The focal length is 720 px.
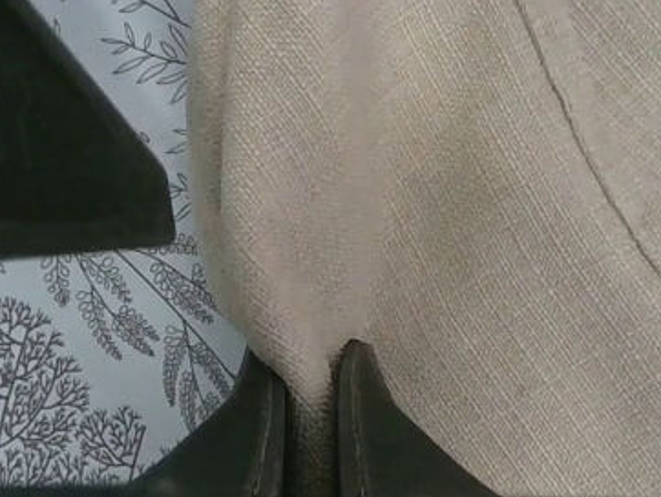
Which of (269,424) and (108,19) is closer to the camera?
(269,424)

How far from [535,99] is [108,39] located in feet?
0.320

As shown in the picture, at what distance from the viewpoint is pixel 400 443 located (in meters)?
0.091

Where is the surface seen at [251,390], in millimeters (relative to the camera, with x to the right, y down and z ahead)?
(-13, 23, 115)

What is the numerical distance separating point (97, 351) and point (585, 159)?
114mm

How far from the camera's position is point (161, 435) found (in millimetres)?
160

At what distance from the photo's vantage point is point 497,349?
14.7 cm

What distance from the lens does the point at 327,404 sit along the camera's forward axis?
0.402ft

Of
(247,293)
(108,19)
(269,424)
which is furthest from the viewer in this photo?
(108,19)

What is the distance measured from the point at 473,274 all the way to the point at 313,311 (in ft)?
0.119

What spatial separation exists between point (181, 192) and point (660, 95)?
10.4cm

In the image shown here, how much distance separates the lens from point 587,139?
147 mm

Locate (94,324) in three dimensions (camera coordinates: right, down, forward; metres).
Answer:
(-0.054, 0.017, 0.164)

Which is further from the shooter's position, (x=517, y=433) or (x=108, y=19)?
(x=108, y=19)

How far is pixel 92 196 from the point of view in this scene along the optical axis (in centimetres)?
9.5

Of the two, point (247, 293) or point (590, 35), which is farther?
point (590, 35)

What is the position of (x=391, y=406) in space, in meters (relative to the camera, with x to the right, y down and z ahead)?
(0.009, 0.024, 0.107)

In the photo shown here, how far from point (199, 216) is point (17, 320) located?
5.1cm

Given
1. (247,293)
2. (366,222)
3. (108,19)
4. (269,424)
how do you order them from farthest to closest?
(108,19) > (366,222) > (247,293) > (269,424)

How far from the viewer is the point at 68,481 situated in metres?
0.162

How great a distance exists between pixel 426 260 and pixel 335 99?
38 millimetres

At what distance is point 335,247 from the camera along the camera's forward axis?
5.49 inches

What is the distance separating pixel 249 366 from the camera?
5.07 inches
